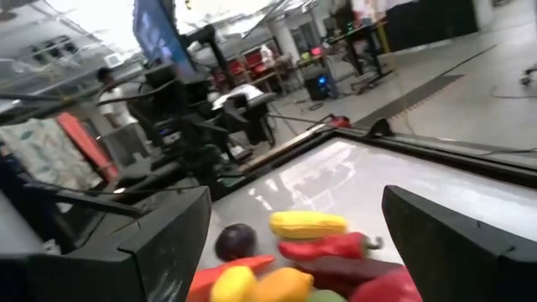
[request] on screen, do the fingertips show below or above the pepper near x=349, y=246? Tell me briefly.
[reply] The fingertips appear above the pepper near x=349, y=246 in the image.
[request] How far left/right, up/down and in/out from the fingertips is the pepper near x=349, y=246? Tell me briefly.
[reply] That's 8.1 cm to the right, 15.7 cm down and 16.3 cm forward.
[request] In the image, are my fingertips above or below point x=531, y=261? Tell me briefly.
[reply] In the image, the fingertips are above point x=531, y=261.
